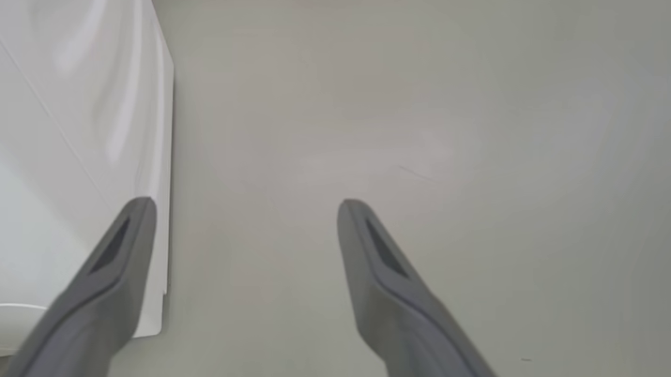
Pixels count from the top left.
### How much distance separates the camera from point (252, 55)?
Estimated at 26.8 in.

### How much distance separates the camera from point (513, 39)?
Estimated at 26.2 in.

### How much distance separates the camera from point (635, 338)?
Estimated at 16.6 in.

